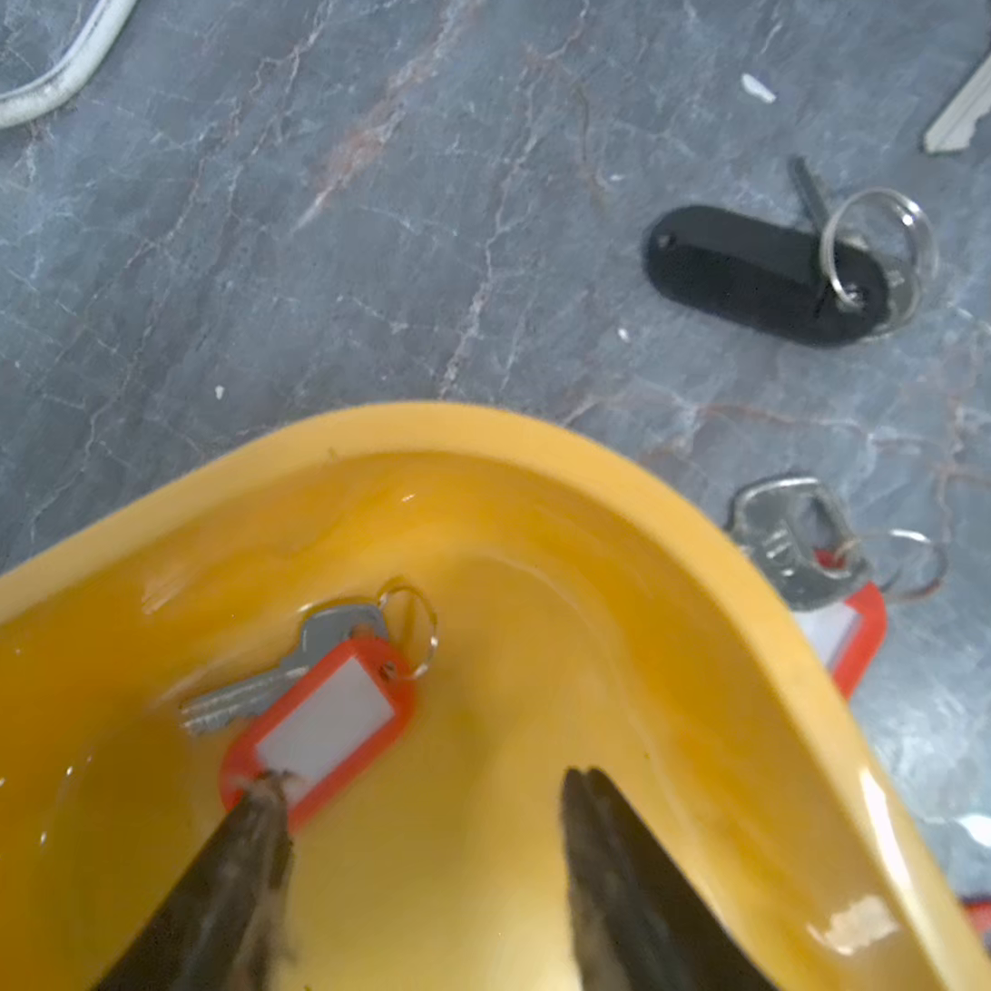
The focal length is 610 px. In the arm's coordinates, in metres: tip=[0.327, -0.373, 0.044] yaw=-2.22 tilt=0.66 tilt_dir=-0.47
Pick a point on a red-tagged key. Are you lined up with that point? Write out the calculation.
Red-tagged key: pixel (324, 721)
Spot straight below the gripper: (449, 738)
Offset right in the picture: about -0.025 m
Offset up in the picture: about 0.003 m
Picture right, in the arm's axes = (cos(yaw), sin(yaw)) = (cos(-2.22), sin(-2.22)) = (-0.605, -0.797)
Picture up, in the arm's axes = (-sin(yaw), cos(yaw)) = (0.797, -0.605)
Move = offset right * picture right + offset up * picture up = -0.025 * (-0.605, -0.797) + 0.003 * (0.797, -0.605) = (0.018, 0.018) m
New position = tip + move = (0.327, -0.373) + (0.018, 0.018) = (0.345, -0.355) m
Length of the move = sqrt(0.018^2 + 0.018^2) = 0.025 m
Lined up (within 0.02 m)? 0.025 >= 0.02, so no
